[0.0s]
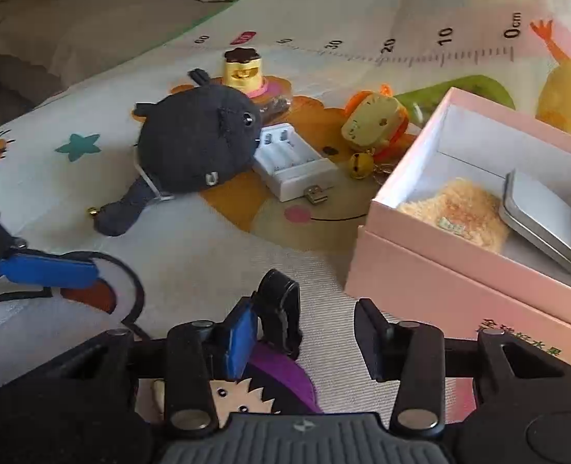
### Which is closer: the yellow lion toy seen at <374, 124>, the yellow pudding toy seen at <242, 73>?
The yellow lion toy.

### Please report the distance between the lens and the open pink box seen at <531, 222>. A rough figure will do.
Around 23 centimeters.

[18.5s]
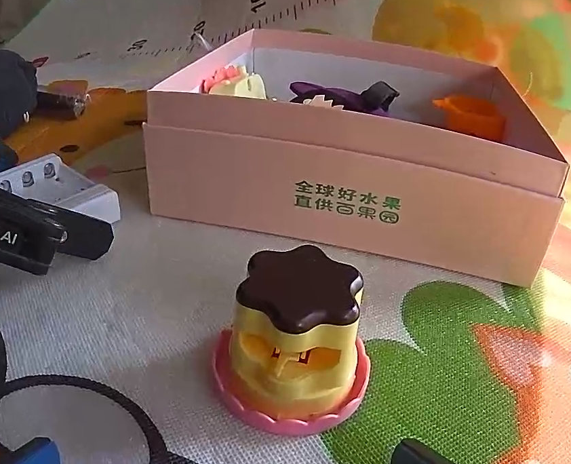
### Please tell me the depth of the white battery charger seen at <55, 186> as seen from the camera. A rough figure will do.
Around 27 centimeters.

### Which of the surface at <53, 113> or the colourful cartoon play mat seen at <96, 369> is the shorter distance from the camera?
The colourful cartoon play mat seen at <96, 369>.

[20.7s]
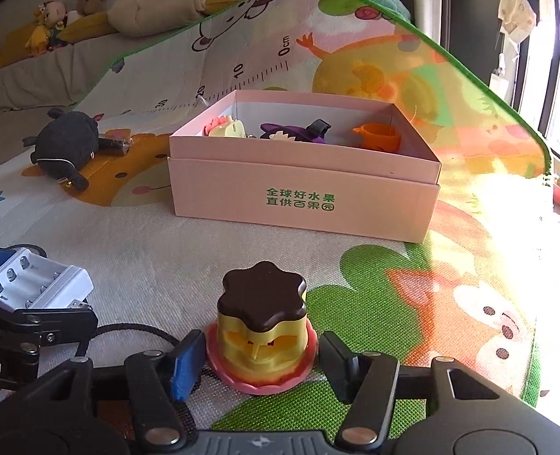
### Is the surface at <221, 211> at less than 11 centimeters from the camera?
No.

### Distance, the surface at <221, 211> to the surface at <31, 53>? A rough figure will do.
Around 182 centimeters.

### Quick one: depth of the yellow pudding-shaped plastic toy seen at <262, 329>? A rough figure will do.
Around 10 centimeters.

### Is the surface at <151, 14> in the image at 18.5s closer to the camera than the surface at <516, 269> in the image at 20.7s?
No.

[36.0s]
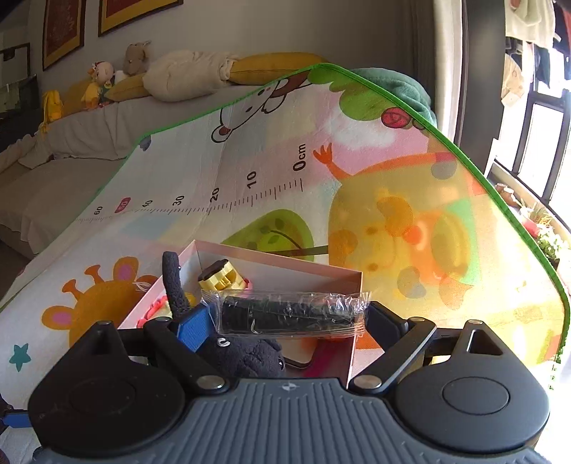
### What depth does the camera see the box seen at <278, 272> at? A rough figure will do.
Around 28 centimeters.

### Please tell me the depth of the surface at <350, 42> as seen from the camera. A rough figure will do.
Around 86 centimeters.

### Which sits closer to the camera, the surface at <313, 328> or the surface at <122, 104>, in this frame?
The surface at <313, 328>.

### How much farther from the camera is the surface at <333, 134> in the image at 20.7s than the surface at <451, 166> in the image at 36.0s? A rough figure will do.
11 centimeters.

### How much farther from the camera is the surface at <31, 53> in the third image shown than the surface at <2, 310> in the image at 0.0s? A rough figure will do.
102 centimeters.

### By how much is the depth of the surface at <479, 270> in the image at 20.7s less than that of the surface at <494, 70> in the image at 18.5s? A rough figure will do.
13 centimeters.

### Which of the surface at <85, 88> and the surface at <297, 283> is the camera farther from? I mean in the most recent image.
The surface at <85, 88>.

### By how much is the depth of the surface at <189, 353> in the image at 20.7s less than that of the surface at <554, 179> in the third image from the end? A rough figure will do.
9 centimeters.

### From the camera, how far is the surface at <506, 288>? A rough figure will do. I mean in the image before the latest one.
Around 20 centimeters.

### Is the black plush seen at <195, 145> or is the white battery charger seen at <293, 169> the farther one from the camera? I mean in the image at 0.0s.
The white battery charger.

